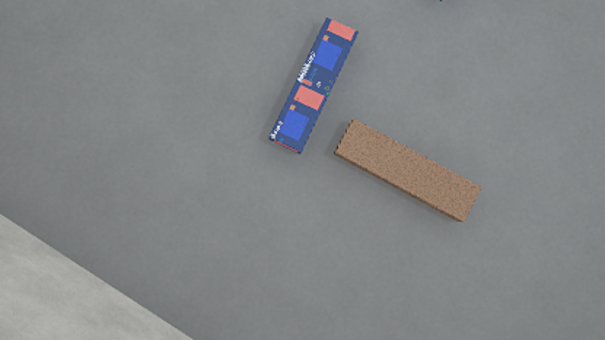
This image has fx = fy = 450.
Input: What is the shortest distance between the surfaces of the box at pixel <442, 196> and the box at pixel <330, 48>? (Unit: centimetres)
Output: 3.5 cm
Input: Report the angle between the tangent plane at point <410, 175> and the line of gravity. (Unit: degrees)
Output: 90°
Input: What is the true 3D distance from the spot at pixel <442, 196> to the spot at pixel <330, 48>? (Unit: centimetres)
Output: 21.2 cm
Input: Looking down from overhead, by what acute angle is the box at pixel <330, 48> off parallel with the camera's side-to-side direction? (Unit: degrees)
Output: 65°
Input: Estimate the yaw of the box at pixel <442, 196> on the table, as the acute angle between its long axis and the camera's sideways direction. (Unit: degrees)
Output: 29°
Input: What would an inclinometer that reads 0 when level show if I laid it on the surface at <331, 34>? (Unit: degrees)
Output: 0°
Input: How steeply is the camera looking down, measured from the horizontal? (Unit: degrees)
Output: 85°
